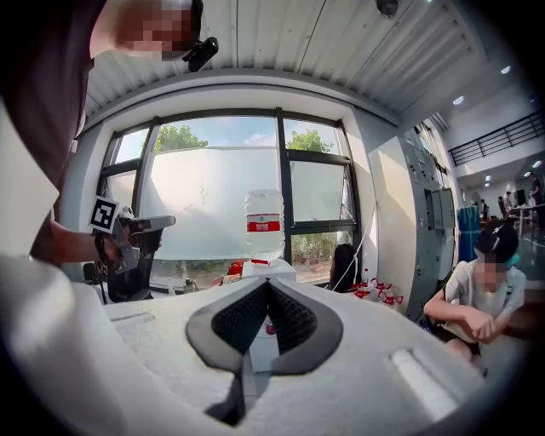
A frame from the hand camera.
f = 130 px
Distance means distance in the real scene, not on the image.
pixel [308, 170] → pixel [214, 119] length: 1.32 meters
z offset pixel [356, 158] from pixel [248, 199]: 0.58 meters
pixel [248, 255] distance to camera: 1.23 meters
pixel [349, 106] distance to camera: 1.23 meters
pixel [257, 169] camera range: 1.33 meters
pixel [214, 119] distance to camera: 1.31 meters
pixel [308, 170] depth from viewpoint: 1.39 meters
